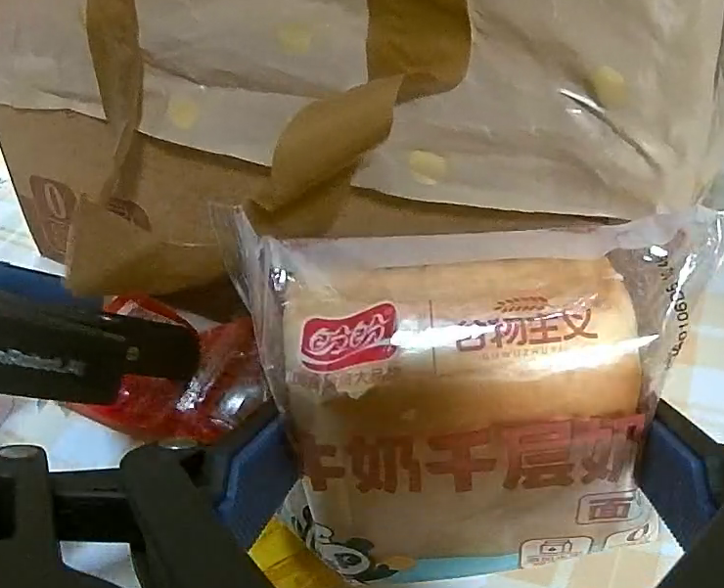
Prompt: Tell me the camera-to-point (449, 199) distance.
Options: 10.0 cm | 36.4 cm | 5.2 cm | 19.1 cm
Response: 19.1 cm

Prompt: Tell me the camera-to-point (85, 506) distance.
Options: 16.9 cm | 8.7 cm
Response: 8.7 cm

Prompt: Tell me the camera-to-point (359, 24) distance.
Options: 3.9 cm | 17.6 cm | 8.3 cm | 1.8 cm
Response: 17.6 cm

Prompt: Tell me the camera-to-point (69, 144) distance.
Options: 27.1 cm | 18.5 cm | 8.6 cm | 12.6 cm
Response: 27.1 cm

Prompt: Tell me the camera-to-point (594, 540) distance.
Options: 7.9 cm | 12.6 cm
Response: 12.6 cm

